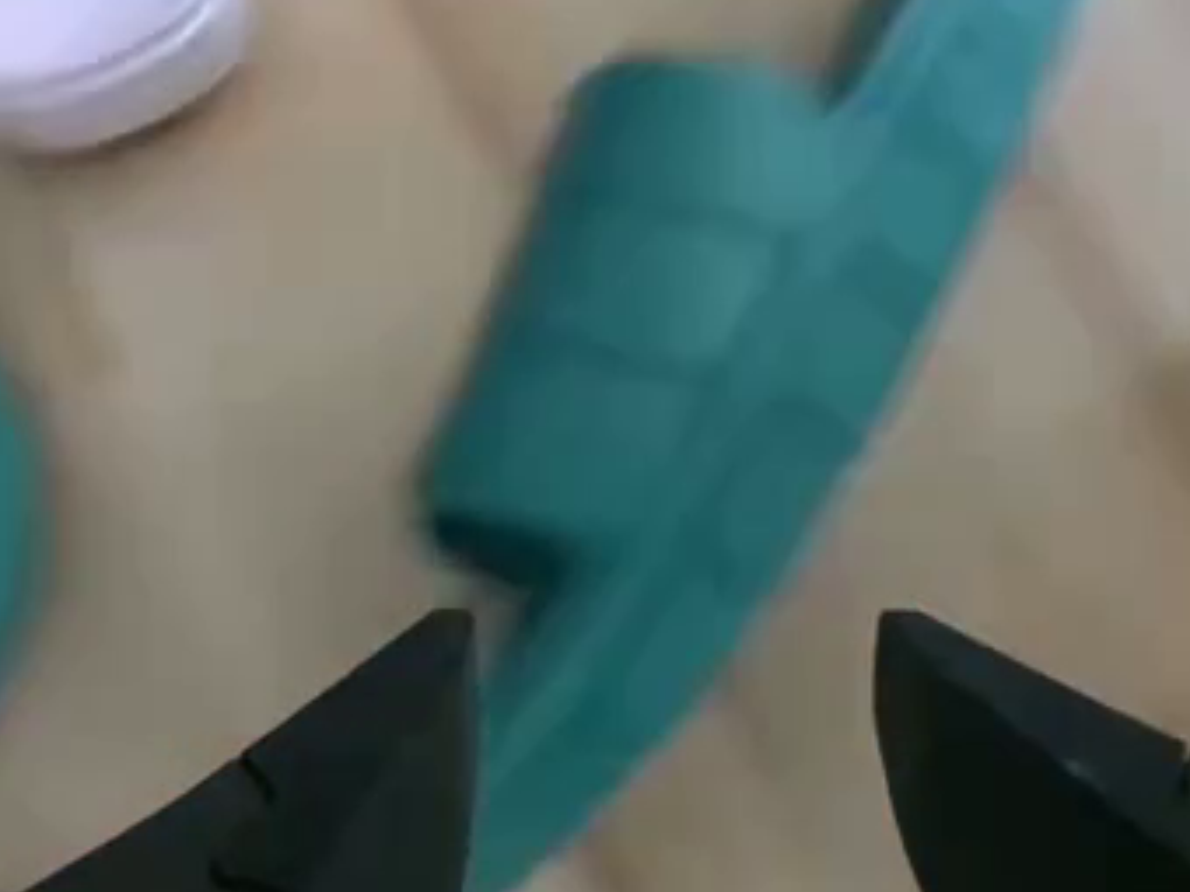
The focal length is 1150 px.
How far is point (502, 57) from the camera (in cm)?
27.6
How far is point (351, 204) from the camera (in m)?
0.27
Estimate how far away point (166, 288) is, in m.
0.26
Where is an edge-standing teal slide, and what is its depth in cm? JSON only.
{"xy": [708, 365], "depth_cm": 15.7}
